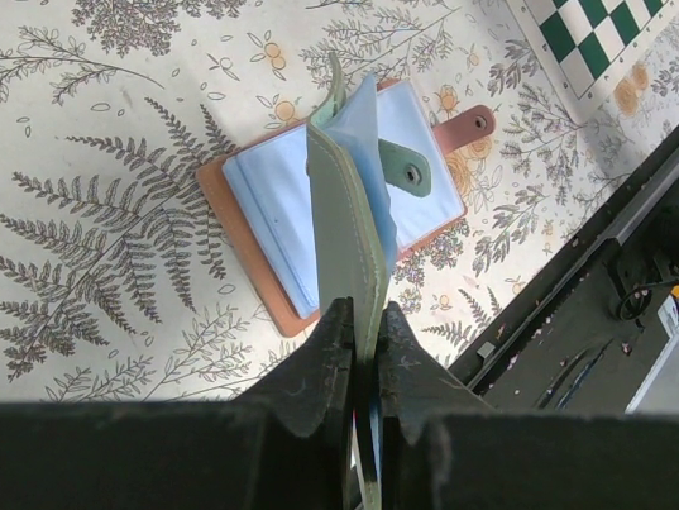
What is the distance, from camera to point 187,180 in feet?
0.945

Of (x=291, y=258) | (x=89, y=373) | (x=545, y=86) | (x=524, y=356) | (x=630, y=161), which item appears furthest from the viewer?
(x=630, y=161)

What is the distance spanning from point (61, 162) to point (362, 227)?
0.191 metres

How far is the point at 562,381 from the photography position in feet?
1.371

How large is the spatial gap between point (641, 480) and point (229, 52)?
0.314 metres

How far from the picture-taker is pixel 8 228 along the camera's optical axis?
0.807 ft

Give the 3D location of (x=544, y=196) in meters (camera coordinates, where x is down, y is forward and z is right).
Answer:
(-0.048, 0.433, 0.168)

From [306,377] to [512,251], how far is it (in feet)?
1.132

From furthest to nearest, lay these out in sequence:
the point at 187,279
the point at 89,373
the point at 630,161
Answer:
the point at 630,161
the point at 187,279
the point at 89,373

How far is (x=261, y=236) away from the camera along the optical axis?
0.296m

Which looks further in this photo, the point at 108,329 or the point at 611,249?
the point at 611,249

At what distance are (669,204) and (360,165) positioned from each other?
1.592 feet

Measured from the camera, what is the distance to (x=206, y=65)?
30.0cm

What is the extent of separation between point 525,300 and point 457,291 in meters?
0.073

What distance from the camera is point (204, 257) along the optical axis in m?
0.288

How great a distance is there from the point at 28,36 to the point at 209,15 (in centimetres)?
9.1

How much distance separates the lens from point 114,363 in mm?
262

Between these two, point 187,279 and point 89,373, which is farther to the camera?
point 187,279

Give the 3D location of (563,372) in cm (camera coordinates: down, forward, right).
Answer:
(9.3, 42.0, 17.7)

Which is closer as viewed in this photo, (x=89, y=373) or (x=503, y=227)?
(x=89, y=373)

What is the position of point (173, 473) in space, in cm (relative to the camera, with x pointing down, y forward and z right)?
(1.3, 3.2, -1.0)

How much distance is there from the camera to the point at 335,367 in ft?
0.314

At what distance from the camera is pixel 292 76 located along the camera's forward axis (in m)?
0.326
